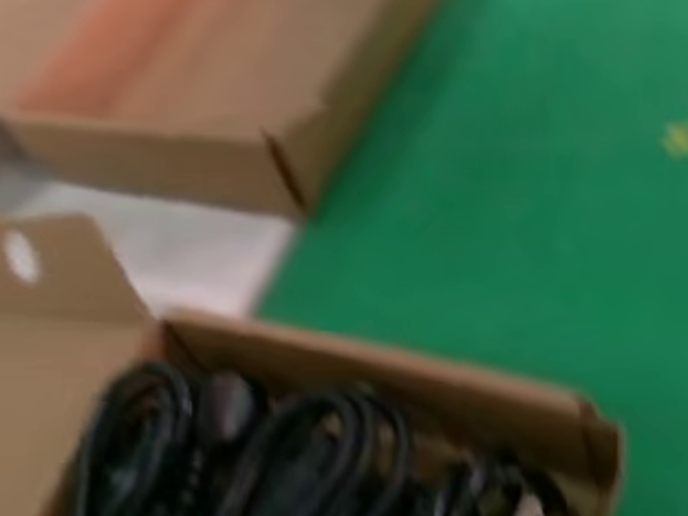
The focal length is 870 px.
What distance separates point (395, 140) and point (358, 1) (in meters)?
0.109

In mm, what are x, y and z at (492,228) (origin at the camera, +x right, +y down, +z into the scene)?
(64, -12, 380)

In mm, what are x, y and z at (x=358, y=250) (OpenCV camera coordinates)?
(6, -3, 398)

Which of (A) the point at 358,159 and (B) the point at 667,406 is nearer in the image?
(B) the point at 667,406

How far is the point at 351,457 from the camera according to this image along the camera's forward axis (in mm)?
270

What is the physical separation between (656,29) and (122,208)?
0.915 ft

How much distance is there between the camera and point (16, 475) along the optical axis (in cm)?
32.7

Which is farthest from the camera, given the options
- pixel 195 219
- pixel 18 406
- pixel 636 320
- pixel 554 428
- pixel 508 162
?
pixel 195 219

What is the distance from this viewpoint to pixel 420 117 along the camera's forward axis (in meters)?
0.439

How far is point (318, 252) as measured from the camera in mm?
405

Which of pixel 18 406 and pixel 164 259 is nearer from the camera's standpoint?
pixel 18 406

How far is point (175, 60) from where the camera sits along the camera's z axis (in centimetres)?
52.8

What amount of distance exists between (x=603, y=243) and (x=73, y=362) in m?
0.222

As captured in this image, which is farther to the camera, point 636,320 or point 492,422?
point 636,320

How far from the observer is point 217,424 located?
0.314 m

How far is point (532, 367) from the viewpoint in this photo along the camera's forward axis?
12.89 inches

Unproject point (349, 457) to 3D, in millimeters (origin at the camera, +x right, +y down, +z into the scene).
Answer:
(2, 63, 269)

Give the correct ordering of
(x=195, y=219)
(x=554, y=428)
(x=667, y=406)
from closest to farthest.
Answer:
(x=554, y=428)
(x=667, y=406)
(x=195, y=219)

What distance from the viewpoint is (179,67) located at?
52.1cm

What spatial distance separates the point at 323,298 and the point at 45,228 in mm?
123

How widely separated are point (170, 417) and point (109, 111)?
26.7cm

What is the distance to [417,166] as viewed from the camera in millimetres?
419

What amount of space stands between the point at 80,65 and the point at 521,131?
25.1 cm
